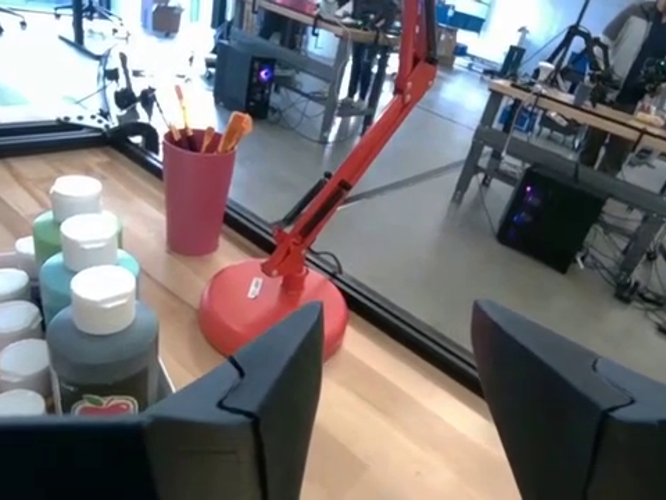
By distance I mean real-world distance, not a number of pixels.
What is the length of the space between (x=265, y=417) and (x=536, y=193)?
2.66m

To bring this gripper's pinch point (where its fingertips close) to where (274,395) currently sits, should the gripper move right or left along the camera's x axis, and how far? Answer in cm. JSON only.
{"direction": "left", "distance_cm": 2.7}

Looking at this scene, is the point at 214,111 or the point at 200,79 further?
the point at 200,79

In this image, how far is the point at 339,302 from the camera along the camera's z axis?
18.59 inches

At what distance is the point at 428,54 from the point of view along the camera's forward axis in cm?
41.7

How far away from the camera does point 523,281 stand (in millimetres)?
2341

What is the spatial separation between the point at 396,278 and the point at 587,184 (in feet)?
3.91

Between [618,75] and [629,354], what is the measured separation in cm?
182.9

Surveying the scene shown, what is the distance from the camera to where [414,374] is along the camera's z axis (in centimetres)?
44.3

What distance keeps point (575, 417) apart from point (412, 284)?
2092 mm

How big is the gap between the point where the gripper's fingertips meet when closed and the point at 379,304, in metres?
0.40

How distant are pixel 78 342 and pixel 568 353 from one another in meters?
0.22

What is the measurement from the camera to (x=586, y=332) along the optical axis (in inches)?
81.07

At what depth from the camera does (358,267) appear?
2.15 metres

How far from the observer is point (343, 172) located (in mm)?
440

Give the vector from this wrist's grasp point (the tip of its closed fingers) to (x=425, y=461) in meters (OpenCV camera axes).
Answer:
(0.057, 0.154, 0.254)

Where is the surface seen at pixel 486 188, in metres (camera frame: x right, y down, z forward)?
(1.171, -0.471, 3.363)

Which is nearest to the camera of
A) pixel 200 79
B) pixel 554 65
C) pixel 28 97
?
pixel 554 65

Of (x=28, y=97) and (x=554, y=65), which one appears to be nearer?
(x=554, y=65)

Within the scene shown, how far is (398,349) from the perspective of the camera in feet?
1.54

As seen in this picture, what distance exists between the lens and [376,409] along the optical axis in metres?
0.40

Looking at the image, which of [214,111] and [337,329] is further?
[214,111]

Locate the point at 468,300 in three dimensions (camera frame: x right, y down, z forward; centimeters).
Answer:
(63.8, 23.7, 208.6)

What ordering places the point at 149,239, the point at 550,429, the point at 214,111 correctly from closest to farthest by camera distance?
the point at 550,429 → the point at 149,239 → the point at 214,111

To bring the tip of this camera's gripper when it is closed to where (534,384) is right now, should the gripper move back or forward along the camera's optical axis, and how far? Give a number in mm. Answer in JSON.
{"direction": "back", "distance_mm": 31}

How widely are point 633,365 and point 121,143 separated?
215.9 centimetres

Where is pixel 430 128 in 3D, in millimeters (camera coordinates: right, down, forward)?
(986, -1218, 4459)
